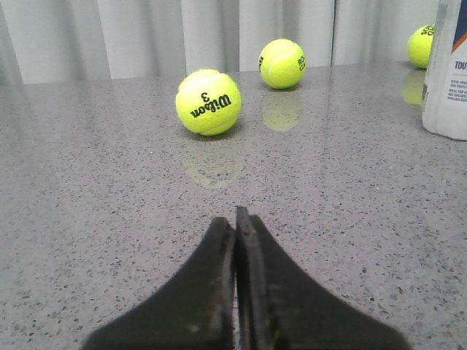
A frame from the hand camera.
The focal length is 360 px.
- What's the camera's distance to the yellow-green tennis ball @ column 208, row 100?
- 36.3 cm
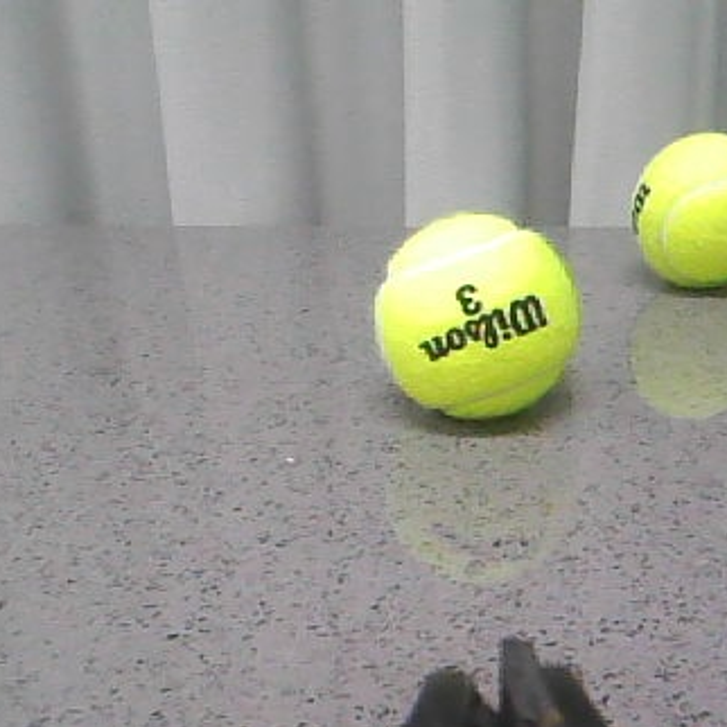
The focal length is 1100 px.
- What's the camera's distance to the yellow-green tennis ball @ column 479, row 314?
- 36.3 cm
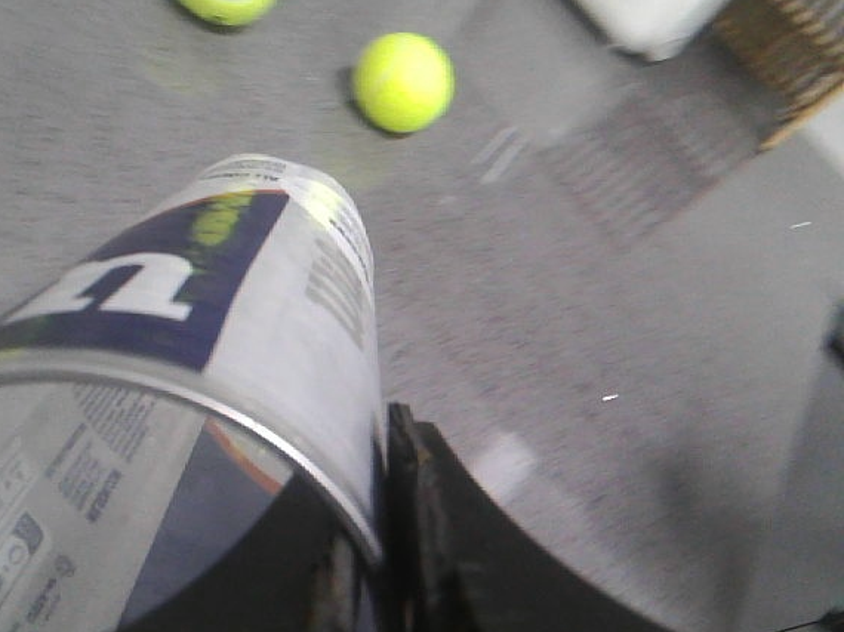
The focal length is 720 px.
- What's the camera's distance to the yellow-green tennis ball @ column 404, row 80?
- 49.3 cm
